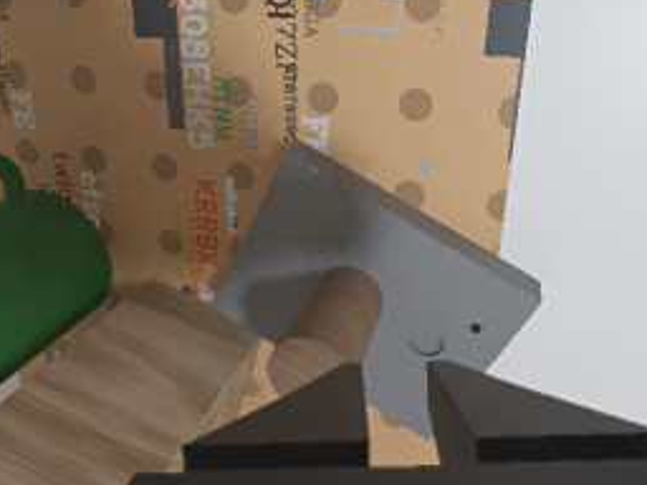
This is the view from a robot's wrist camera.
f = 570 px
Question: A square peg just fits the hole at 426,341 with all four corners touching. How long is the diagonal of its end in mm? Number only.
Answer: 16

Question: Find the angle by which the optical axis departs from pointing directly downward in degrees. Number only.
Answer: 30

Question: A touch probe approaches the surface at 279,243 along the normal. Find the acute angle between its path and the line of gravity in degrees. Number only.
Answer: 0

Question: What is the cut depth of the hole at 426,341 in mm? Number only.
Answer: 3

